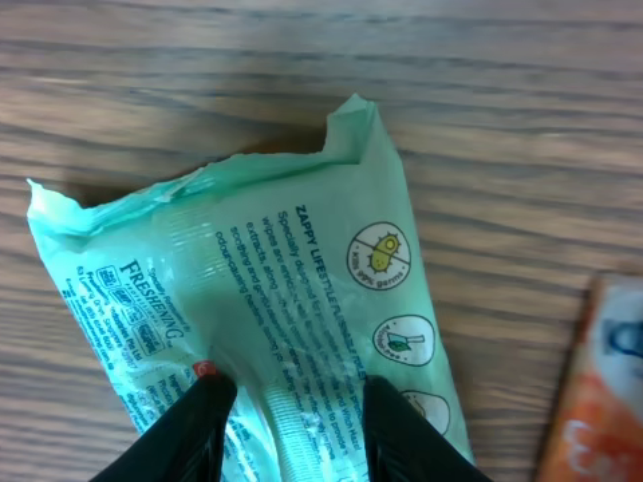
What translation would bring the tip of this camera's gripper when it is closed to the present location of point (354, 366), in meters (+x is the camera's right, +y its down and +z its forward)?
(0.013, -0.007, 0.001)

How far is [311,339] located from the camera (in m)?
0.094

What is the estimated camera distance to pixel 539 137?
104 mm

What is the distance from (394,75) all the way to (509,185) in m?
0.038

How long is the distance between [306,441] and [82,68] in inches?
3.89

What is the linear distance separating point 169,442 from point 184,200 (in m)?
0.048

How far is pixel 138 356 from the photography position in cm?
9.5

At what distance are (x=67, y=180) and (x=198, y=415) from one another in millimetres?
66

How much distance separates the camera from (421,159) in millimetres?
104

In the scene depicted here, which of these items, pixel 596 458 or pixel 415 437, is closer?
pixel 415 437

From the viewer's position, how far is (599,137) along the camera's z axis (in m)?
0.104

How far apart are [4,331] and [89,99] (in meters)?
0.066

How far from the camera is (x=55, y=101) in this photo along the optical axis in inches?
3.79

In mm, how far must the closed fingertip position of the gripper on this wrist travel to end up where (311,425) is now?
8

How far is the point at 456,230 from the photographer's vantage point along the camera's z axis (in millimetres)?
109

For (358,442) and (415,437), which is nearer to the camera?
(415,437)

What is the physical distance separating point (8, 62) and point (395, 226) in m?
0.094

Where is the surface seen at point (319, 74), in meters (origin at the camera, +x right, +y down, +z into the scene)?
(-0.001, -0.038, 0.098)

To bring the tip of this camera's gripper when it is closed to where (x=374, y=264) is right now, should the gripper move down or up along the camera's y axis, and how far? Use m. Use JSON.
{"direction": "up", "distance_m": 0.030}

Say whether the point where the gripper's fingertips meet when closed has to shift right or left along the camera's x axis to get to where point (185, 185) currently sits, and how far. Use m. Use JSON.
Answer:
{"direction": "left", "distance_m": 0.023}

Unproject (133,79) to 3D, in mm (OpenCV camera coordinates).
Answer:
(-43, -37, 96)

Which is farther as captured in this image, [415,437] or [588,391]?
[588,391]

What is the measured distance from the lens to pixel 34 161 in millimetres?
99

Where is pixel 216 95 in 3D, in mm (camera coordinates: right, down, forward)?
(-24, -33, 98)

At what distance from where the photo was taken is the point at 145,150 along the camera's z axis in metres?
0.100
